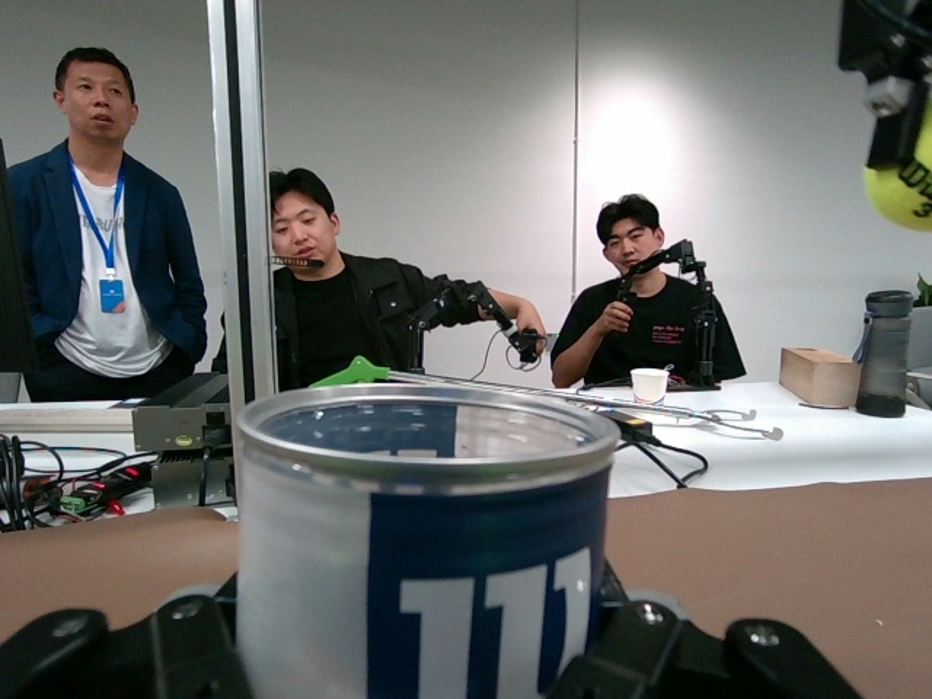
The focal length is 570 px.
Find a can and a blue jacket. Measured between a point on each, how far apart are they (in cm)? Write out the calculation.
Can: at (423, 524), depth ≈ 9.4 cm
Blue jacket: at (160, 241), depth ≈ 159.0 cm
Gap across the image ≈ 93.9 cm
Depth gap = 159.0 - 9.4 = 149.6 cm
Distance = sqrt(gap across the image^2 + depth gap^2) = sqrt(93.9^2 + 149.6^2) = 176.6 cm
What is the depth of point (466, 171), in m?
3.58
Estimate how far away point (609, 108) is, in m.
3.63
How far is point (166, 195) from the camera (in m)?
1.63
